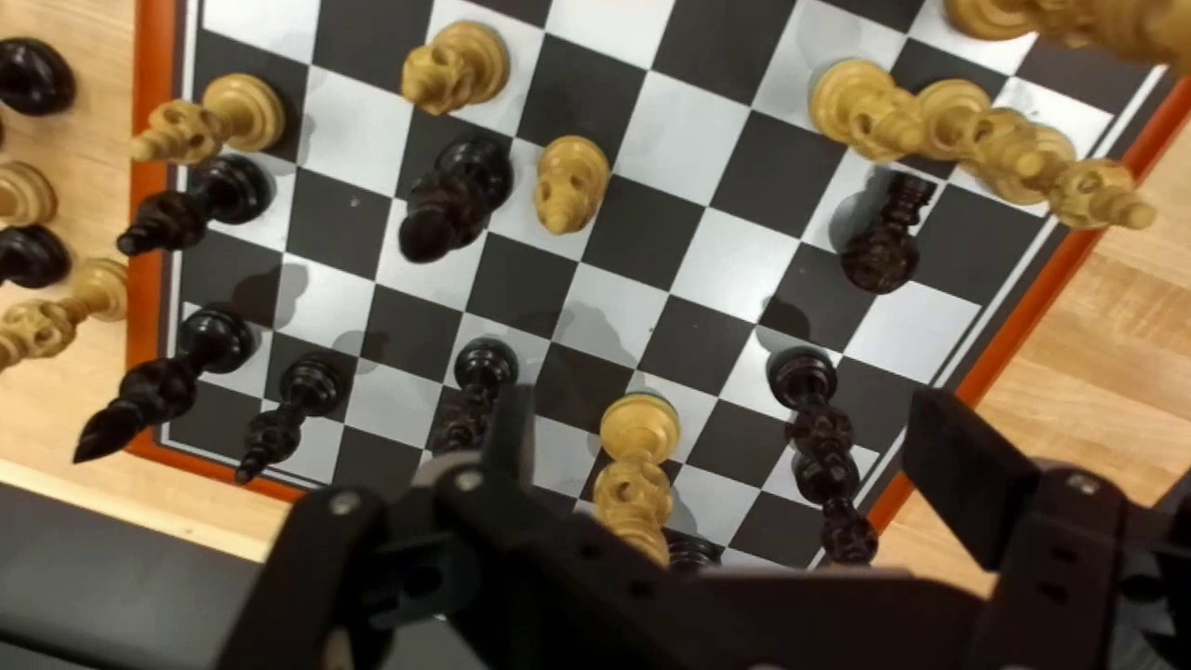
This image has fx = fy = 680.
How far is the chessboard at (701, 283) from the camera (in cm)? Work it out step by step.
Physical size ≈ 39.9 cm
Edge pixels: (131, 283), (1062, 283)
Size in the image = 1062 − 131 = 931 px
Depth = focal length × physical size / size in the image = 680 × 39.9 / 931 = 29.1 cm
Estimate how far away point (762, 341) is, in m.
0.289
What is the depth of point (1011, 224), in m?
0.260
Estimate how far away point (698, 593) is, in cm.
8.1
